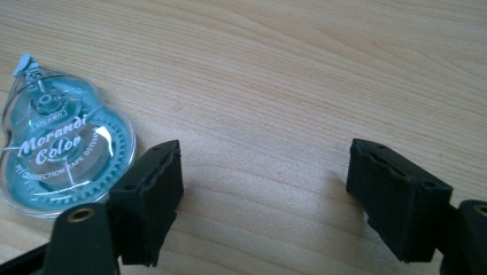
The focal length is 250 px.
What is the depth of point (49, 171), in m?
0.095
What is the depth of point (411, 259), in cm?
6.6
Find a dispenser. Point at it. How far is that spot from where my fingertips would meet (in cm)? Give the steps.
Where the fingertips would meet: at (262, 151), depth ~ 11.2 cm
Dispenser: at (56, 155), depth ~ 9.6 cm
Ahead = object depth - fingertip depth = 9.6 - 11.2 = -1.6 cm
Right of the fingertips ~ -8.1 cm
Down from the fingertips ~ 0.0 cm
Straight-line distance = sqrt(ahead**2 + right**2 + down**2) = sqrt((-1.6)**2 + (-8.1)**2 + 0.0**2) = 8.3 cm
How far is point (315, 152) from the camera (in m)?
0.116
